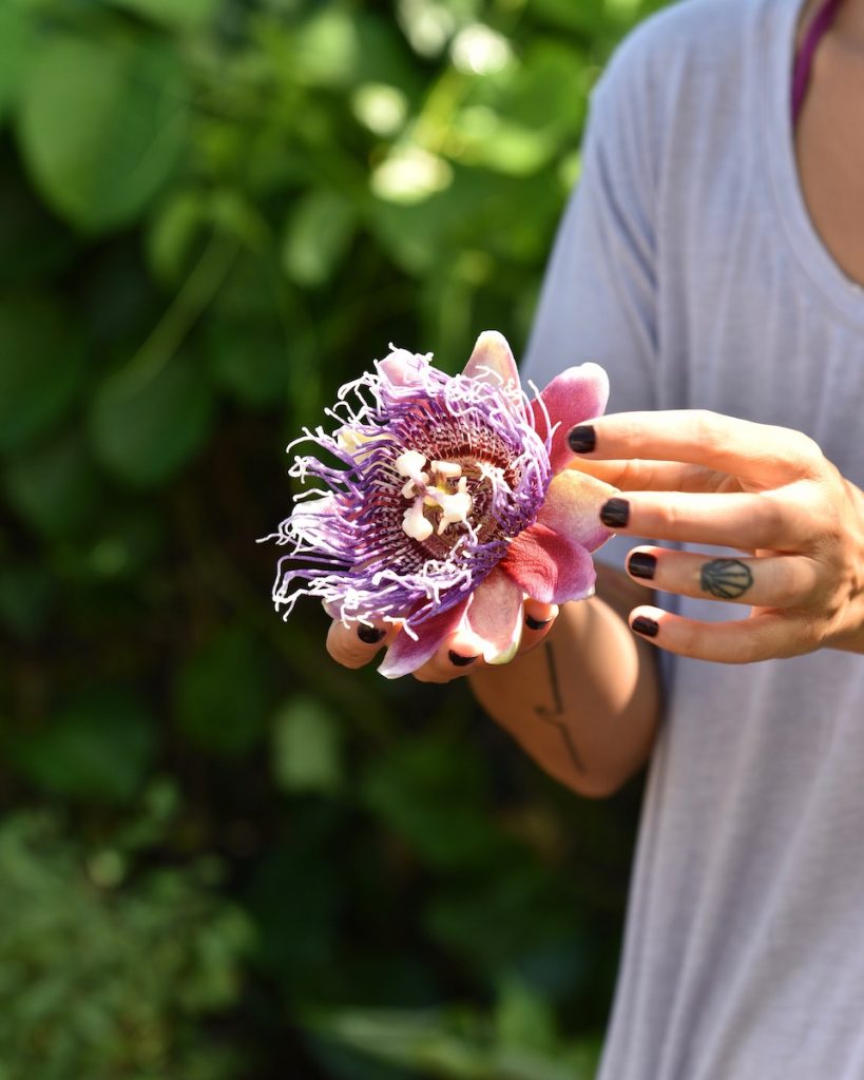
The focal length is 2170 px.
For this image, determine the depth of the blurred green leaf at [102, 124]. around 50.7 in
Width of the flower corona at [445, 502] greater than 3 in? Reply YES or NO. YES
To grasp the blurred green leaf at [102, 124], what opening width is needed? around 3.8 in
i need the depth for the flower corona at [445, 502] around 27.8 in
